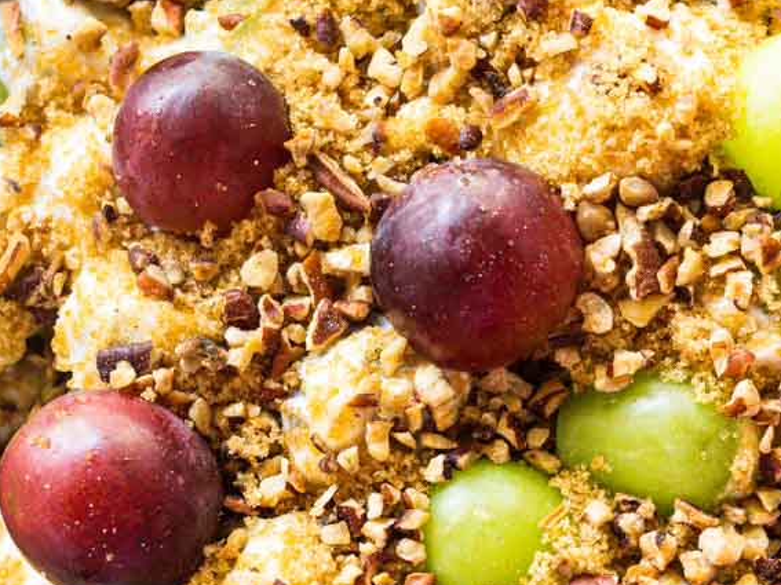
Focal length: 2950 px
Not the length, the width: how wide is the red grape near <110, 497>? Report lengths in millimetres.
That'd be about 20 millimetres.
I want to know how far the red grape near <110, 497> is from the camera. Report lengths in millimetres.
It's 288 millimetres away.
